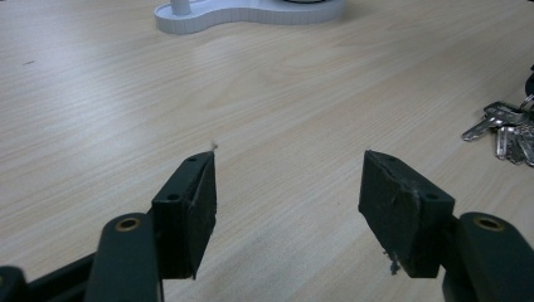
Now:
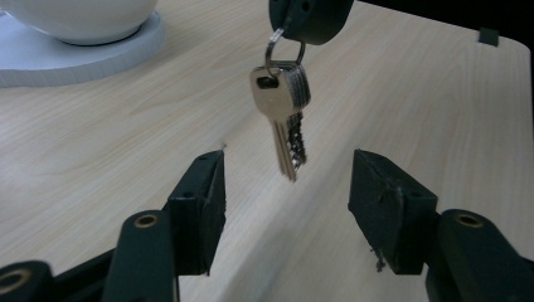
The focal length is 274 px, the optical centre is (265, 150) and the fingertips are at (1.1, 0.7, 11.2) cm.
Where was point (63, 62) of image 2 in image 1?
[285, 8]
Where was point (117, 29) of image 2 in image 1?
out of view
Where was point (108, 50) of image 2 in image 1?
[309, 6]
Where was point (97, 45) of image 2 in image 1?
[302, 3]
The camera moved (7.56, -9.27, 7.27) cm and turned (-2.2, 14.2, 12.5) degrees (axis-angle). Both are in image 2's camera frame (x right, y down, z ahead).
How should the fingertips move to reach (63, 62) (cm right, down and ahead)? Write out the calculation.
Same point in image 1: (285, 8)
Lens distortion: small
With the camera's turn undone = (285, 8) rotated by (2.2, -14.2, -12.5) degrees = (182, -3)
Disparity in x = 182 - 63 = 119 px
Pixels from centre = 182 - 265 = -83 px
Depth = (focal length * move right - pixels from centre * move ahead) / disparity = (274 * 7.56 - (-83) * 7.27) / 119 = (2071.44 - (-603.41)) / 119 = 2674.85 / 119 = 22.5 cm
Right of the camera ≈ -16.9 cm
Down from the camera ≈ -7.3 cm
From the fingertips = (right, down, depth) - fingertips = (-16.9, -7.3, 22.5) - (1.1, 0.7, 11.2) = (-18.0, -8.0, 11.3) cm
Between the fingers? no
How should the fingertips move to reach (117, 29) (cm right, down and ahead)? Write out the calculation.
Same point in image 1: out of view, so can't triangulate
Depth ≈ 23.2 cm
Right of the camera ≈ -12.7 cm
Down from the camera ≈ -10.4 cm
From the fingertips = (right, down, depth) - fingertips = (-12.7, -10.4, 23.2) - (1.1, 0.7, 11.2) = (-13.8, -11.1, 12.0) cm
Between the fingers? no
